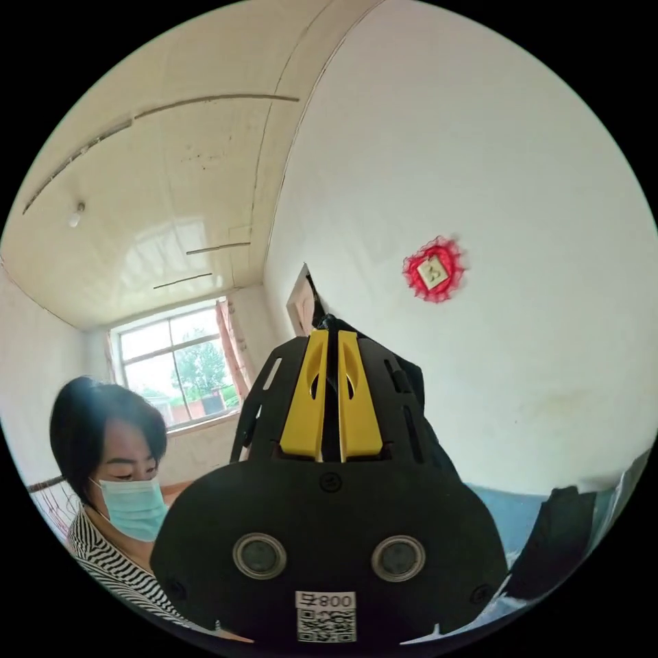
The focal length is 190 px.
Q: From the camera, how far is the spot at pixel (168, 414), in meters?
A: 2.585 meters.
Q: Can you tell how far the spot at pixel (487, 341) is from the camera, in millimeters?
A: 516 millimeters.
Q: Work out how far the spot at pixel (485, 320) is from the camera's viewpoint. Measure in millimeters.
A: 508 millimeters.
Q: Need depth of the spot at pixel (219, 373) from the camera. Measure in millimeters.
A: 3101 millimeters.
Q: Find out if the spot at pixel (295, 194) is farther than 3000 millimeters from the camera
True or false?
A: False.
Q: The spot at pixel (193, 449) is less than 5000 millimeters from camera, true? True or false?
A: True.
